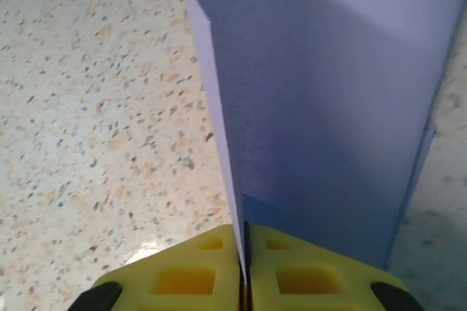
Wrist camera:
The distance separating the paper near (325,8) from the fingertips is 8 centimetres.
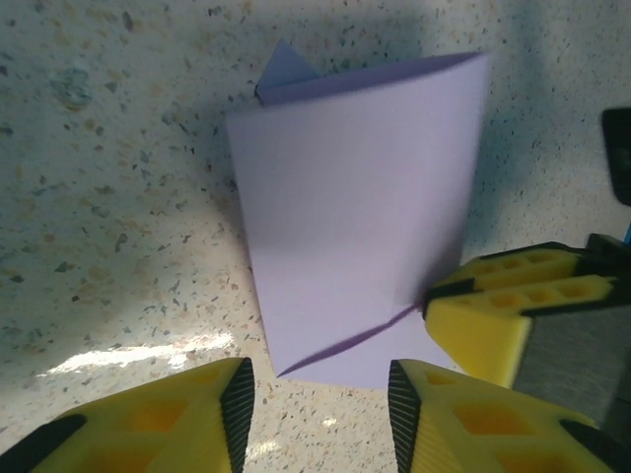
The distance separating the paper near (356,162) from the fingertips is 7 centimetres.
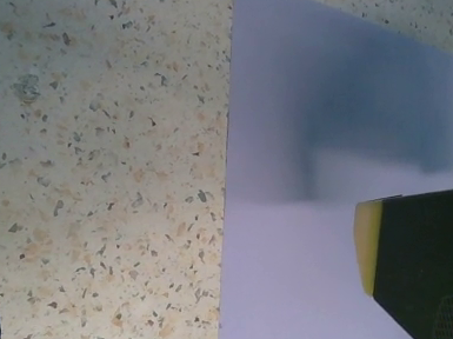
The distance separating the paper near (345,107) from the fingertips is 16 centimetres.
